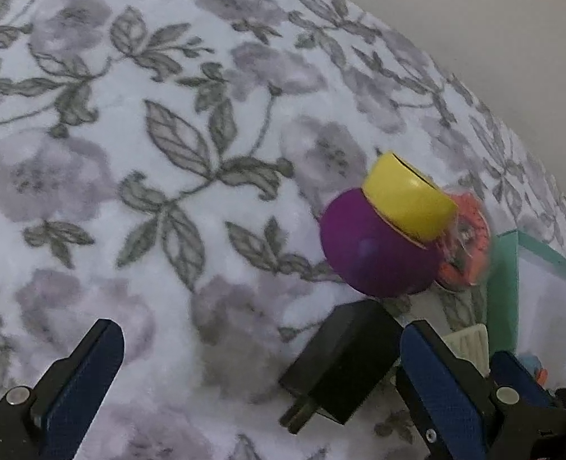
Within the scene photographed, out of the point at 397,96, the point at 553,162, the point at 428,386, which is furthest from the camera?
the point at 553,162

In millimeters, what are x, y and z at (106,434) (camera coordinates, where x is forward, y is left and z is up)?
(120, 77, -92)

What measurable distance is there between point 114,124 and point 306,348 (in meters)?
0.15

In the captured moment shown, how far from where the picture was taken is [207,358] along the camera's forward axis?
0.15 meters

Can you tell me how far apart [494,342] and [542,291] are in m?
0.11

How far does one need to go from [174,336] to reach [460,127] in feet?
0.95

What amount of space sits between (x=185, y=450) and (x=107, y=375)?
0.07 meters

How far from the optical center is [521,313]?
237 mm

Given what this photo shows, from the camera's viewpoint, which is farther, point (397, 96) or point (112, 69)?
point (397, 96)

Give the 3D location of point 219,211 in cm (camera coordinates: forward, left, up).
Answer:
(17.3, 3.2, 0.9)

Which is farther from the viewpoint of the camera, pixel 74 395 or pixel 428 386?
pixel 428 386

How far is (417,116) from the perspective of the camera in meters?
0.26

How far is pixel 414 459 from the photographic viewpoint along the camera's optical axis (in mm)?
169

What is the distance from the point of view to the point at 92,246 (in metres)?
0.14

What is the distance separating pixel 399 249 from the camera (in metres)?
0.15

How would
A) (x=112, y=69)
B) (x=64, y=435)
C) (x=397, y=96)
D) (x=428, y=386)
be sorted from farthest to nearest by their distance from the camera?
1. (x=397, y=96)
2. (x=112, y=69)
3. (x=428, y=386)
4. (x=64, y=435)

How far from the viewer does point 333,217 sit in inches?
6.34

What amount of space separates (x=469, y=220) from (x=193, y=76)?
0.20m

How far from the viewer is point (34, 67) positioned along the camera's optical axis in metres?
0.16

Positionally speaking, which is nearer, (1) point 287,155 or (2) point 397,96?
(1) point 287,155

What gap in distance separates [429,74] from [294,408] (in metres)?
0.31

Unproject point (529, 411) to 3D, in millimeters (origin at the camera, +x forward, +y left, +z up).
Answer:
(58, -60, -43)

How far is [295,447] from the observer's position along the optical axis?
14.9 centimetres
